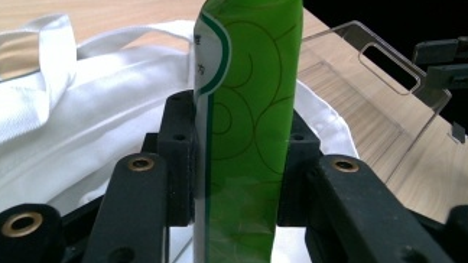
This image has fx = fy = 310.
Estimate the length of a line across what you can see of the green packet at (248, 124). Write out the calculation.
Real span: about 2.4 cm
Edge pixels: (195, 121), (290, 128)
Span in the image = sqrt((290 - 195)^2 + (128 - 121)^2) = 95 px
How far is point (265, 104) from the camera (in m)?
0.075
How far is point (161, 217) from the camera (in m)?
0.059
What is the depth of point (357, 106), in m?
0.449
